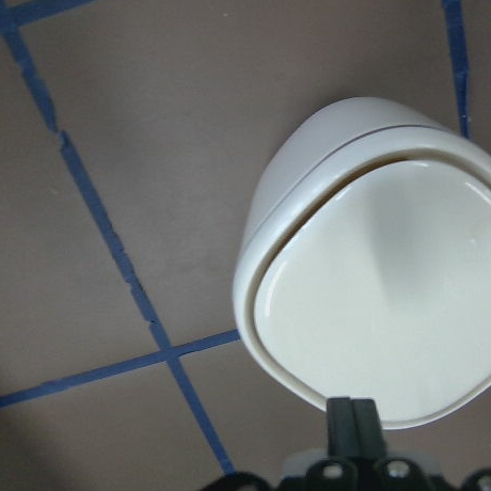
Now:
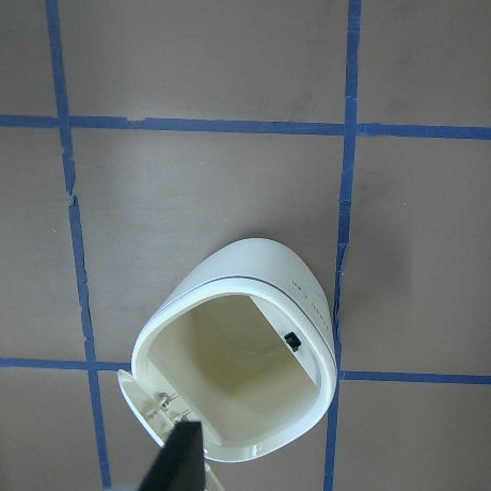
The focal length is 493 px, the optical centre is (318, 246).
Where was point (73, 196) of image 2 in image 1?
[60, 133]
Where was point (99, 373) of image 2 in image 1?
[182, 359]
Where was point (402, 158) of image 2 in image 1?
out of view
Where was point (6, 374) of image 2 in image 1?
[69, 397]
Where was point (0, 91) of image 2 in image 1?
out of view
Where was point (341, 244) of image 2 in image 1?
[458, 75]
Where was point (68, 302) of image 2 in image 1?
[110, 283]
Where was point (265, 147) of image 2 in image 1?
out of view
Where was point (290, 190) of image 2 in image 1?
[366, 14]
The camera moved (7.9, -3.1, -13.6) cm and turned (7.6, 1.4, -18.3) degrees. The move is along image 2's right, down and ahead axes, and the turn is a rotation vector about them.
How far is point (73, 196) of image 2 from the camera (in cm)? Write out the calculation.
Match in image 1: (60, 133)
Lens distortion: small
Without the rotation = (60, 133) rotated by (-7.6, -1.4, 18.3) degrees = (91, 123)
Parallax in y = 123 - 196 = -73 px
Pixels from centre = 123 - 246 = -123 px
Depth = (focal length * move down - pixels from centre * move ahead) / parallax = (493 * (-3.1) - (-123) * (-13.6)) / (-73) = (-1528.3 - 1672.8) / (-73) = -3201.1 / (-73) = 43.9 cm
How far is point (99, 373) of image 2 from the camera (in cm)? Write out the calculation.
Match in image 1: (182, 359)
Lens distortion: small
Without the rotation = (182, 359) rotated by (-7.6, -1.4, 18.3) degrees = (124, 377)
Parallax in x = 124 - 99 = 25 px
Pixels from centre = 124 - 318 = -194 px
Depth = (focal length * move right - pixels from centre * move ahead) / parallax = (493 * 7.9 - (-194) * (-13.6)) / 25 = (3894.7 - 2638.4) / 25 = 1256.3 / 25 = 50.3 cm
